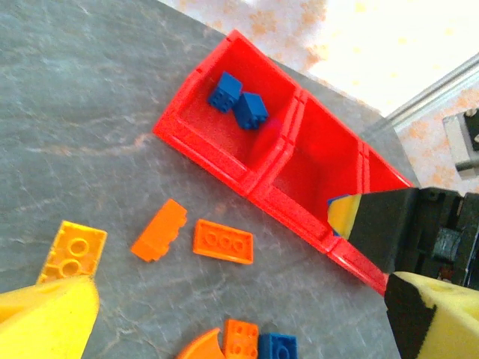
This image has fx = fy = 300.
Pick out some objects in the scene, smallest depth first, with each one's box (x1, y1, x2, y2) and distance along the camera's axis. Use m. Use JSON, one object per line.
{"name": "orange toy brick", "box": [37, 221, 107, 283], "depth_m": 0.214}
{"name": "orange toy brick", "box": [131, 199, 187, 262], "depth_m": 0.236}
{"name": "orange toy brick", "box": [223, 319, 259, 359], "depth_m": 0.260}
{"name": "orange toy brick", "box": [193, 219, 254, 264], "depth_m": 0.291}
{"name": "red plastic bin", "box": [153, 31, 301, 195], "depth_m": 0.369}
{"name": "blue toy brick", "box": [208, 72, 242, 113], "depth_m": 0.379}
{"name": "blue toy brick", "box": [233, 92, 268, 129], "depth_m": 0.389}
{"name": "red plastic bin", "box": [248, 91, 364, 253], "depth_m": 0.459}

